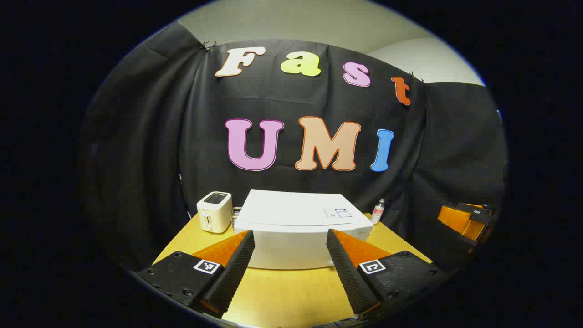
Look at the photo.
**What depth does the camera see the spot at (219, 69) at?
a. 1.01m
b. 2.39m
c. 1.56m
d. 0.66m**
d

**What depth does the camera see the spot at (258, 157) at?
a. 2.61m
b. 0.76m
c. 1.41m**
b

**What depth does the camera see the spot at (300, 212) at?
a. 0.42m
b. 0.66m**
a

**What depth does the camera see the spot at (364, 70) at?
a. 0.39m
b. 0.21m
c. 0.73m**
c

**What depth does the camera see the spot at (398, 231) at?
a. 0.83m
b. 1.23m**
a

